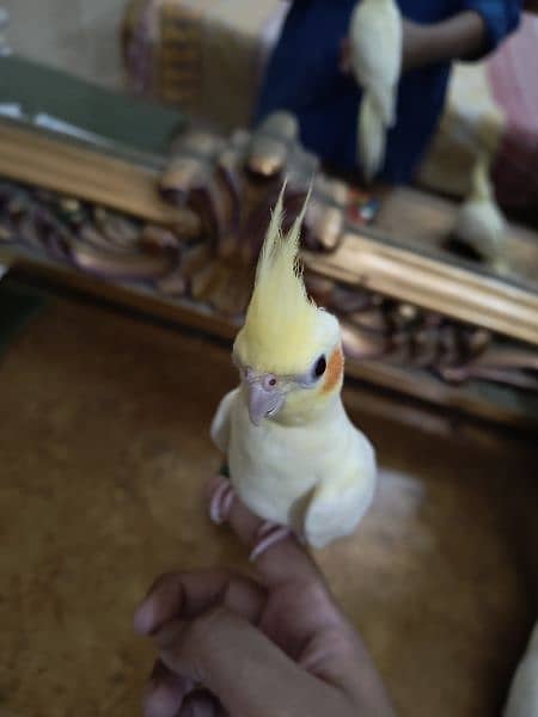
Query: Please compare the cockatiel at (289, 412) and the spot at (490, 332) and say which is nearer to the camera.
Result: the cockatiel at (289, 412)
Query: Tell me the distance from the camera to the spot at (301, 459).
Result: about 30.5 cm
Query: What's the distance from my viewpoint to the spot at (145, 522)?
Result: about 38.6 cm
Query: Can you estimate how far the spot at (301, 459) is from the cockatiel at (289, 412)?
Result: about 2.5 cm
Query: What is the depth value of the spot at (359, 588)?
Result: about 38.0 cm
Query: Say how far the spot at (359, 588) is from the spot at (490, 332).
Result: about 11.5 cm
